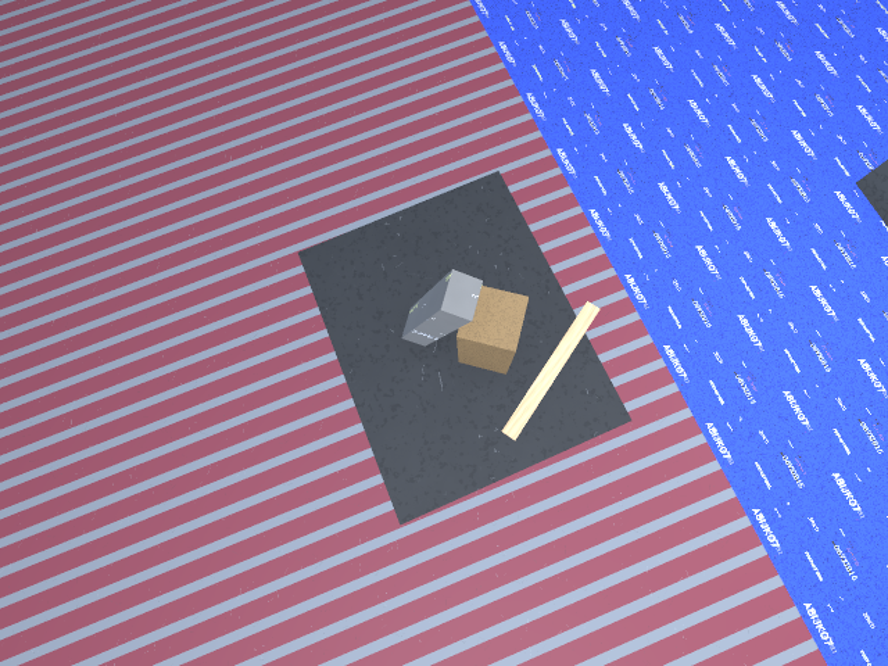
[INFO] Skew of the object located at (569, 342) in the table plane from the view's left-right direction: 55°
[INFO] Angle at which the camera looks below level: 74°
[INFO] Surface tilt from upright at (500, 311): 90°
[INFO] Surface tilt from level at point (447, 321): 90°
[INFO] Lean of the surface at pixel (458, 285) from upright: 70°
